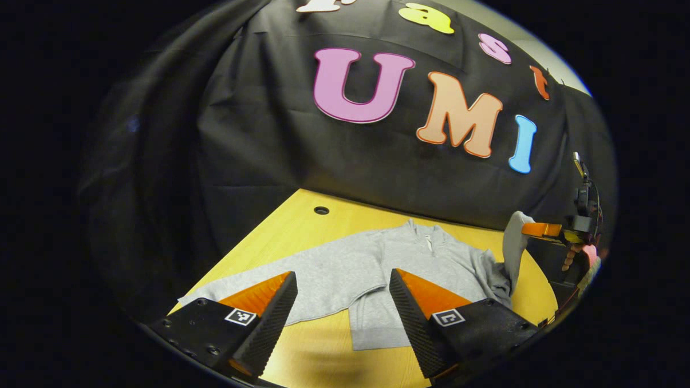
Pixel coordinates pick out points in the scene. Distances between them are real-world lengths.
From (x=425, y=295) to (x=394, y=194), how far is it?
0.582 m

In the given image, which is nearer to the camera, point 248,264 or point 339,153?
point 248,264

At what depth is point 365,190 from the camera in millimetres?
674

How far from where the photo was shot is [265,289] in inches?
3.97

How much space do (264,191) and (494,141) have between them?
3.015 feet

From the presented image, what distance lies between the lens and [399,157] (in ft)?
1.946

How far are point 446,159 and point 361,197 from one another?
1.168 feet

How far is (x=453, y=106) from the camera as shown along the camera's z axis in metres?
0.474

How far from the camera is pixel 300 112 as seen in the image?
0.569 meters

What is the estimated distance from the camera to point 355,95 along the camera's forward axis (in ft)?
1.699

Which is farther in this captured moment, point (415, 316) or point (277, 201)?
point (277, 201)

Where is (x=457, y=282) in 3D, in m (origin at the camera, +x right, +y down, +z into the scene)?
(0.277, 0.247, 0.337)

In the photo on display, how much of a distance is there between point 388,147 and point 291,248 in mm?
461

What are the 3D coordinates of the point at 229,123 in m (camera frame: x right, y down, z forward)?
(-0.414, -0.286, 0.517)

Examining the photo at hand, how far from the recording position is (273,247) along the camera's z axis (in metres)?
0.397

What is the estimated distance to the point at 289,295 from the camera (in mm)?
114

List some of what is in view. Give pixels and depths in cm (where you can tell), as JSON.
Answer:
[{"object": "grey sweatshirt", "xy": [403, 260], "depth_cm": 42.9}, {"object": "yellow desk", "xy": [311, 363]}]

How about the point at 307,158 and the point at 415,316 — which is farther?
the point at 307,158
